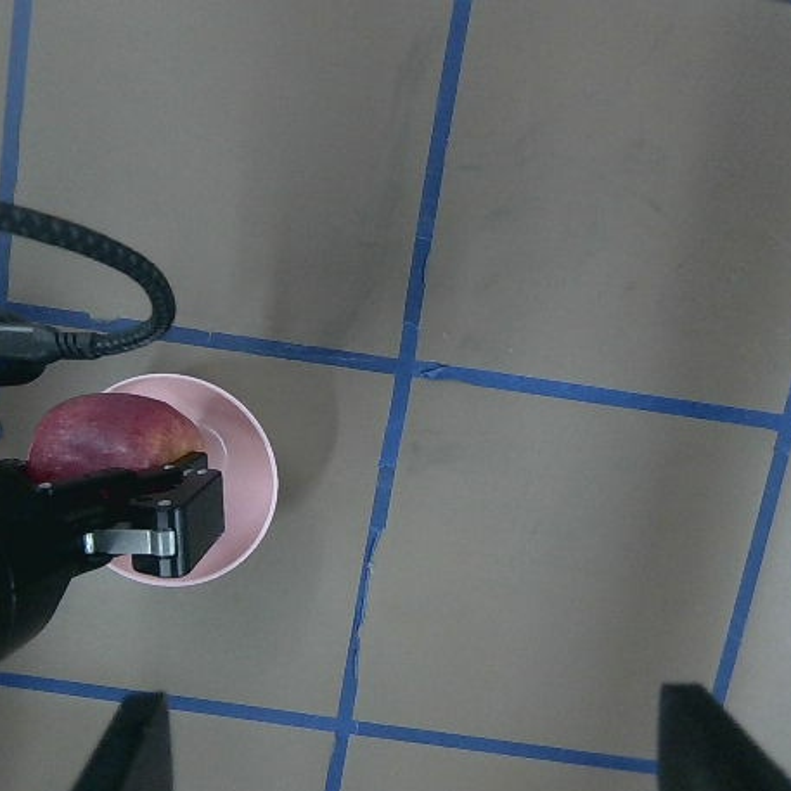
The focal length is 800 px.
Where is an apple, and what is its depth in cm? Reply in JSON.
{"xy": [97, 431], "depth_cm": 34.1}
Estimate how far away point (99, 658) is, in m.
0.51
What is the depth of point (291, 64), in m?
0.45
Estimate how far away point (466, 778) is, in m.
0.53
